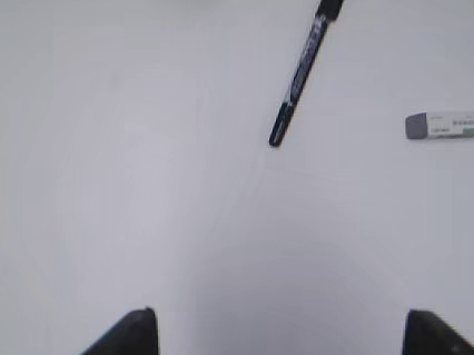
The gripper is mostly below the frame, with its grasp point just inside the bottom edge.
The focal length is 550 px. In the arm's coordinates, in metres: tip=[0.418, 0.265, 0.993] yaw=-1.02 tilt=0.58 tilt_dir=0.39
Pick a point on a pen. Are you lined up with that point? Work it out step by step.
Pen: pixel (329, 6)
Spot straight below the gripper: (236, 325)
Offset right in the image ~ 0.058 m
Offset up in the image ~ 0.209 m
Image right, in the arm's axes = (cos(yaw), sin(yaw)) = (cos(-1.02), sin(-1.02)) = (0.523, -0.852)
Image up, in the arm's axes = (-sin(yaw), cos(yaw)) = (0.852, 0.523)
Move = offset right * image right + offset up * image up = 0.058 * (0.523, -0.852) + 0.209 * (0.852, 0.523) = (0.208, 0.060) m
Goal = tip + move = (0.418, 0.265) + (0.208, 0.060) = (0.626, 0.325) m
Length of the move = sqrt(0.208**2 + 0.060**2) = 0.216 m
Lined up (within 0.02 m)? 0.216 >= 0.02, so no
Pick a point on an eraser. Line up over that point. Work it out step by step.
Eraser: pixel (448, 125)
Spot straight below the gripper: (236, 325)
Offset right in the image ~ 0.137 m
Offset up in the image ~ 0.129 m
Image right, in the arm's axes = (cos(yaw), sin(yaw)) = (cos(-1.02), sin(-1.02)) = (0.523, -0.852)
Image up, in the arm's axes = (-sin(yaw), cos(yaw)) = (0.852, 0.523)
Move = offset right * image right + offset up * image up = 0.137 * (0.523, -0.852) + 0.129 * (0.852, 0.523) = (0.182, -0.049) m
Goal = tip + move = (0.418, 0.265) + (0.182, -0.049) = (0.600, 0.216) m
Length of the move = sqrt(0.182**2 + (-0.049)**2) = 0.188 m
Lined up to begin with (within 0.02 m)? 0.188 >= 0.02, so no
